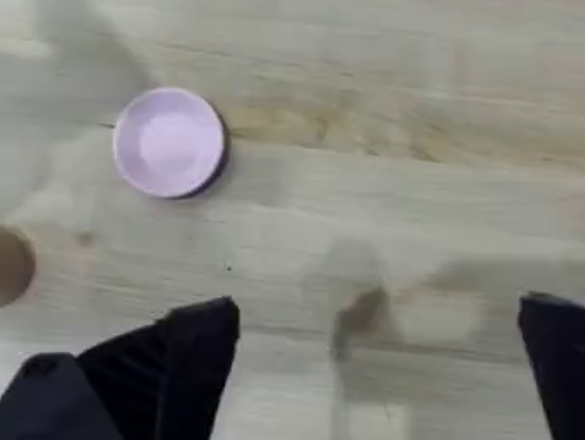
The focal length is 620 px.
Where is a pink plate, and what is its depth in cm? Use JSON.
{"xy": [169, 127], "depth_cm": 44.7}
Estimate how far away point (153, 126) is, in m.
0.448
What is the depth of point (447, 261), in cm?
43.8
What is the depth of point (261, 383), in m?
0.438
